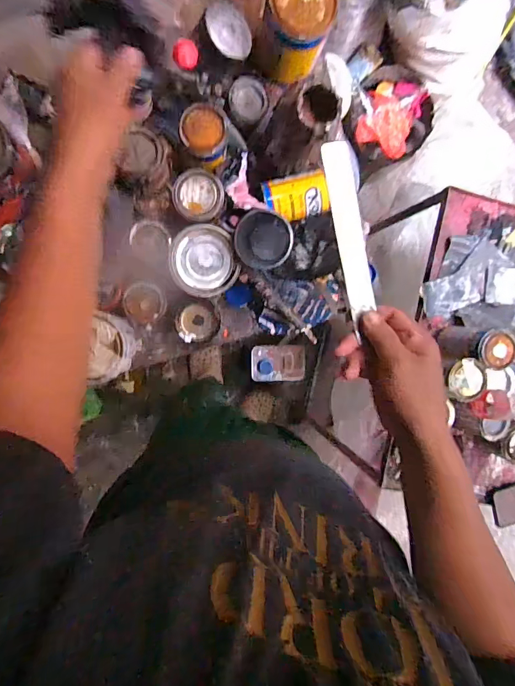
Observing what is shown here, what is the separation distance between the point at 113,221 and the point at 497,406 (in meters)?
0.735

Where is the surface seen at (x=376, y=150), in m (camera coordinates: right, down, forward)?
(0.401, -0.653, 1.365)

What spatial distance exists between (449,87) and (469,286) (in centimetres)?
95.4

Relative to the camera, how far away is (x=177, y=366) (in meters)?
1.436

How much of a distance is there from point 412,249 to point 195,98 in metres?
0.672

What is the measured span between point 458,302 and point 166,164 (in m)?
0.596

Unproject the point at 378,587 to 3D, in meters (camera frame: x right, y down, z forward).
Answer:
(0.093, 0.188, 0.317)

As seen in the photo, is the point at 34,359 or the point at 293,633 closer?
the point at 293,633

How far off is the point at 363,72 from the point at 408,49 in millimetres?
130

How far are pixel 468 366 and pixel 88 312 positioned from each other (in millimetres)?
610

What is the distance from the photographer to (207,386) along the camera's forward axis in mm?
1409

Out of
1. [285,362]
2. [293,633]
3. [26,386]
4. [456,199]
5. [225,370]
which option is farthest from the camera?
[225,370]

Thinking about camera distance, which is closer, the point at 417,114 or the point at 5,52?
the point at 5,52

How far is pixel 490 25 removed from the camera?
1.214m

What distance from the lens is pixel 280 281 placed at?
717 mm

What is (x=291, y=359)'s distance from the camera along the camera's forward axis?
125.1 cm

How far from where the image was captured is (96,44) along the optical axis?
360mm

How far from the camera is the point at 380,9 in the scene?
1112 millimetres

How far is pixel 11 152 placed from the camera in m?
0.543

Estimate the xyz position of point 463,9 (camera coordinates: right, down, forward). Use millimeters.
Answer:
(528, -857, 1031)

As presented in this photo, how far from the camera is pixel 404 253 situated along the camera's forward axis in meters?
1.050

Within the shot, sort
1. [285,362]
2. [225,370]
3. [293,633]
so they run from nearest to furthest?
[293,633]
[285,362]
[225,370]

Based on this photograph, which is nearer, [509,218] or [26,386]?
[26,386]
